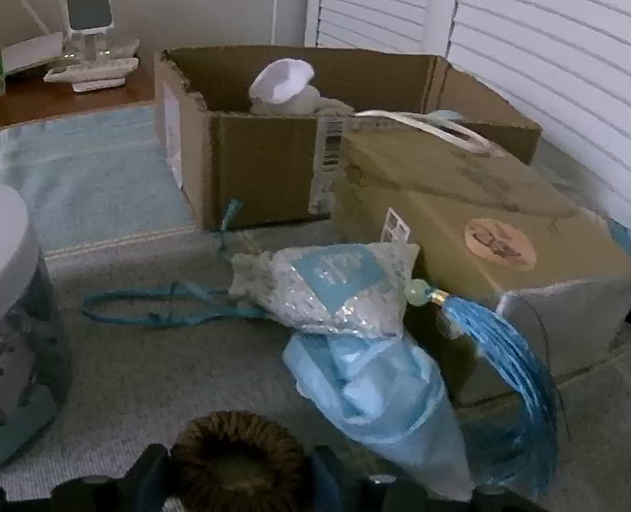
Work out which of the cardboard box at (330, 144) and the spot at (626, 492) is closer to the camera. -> The spot at (626, 492).
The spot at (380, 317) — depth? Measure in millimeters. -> ~168 millimeters.
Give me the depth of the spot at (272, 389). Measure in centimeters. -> ~18.5 centimeters.
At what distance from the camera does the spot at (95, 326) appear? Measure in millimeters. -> ~199 millimeters.
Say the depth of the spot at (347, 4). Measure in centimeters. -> ~78.8 centimeters.
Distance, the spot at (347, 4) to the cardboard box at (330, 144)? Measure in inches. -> ~25.8 inches.
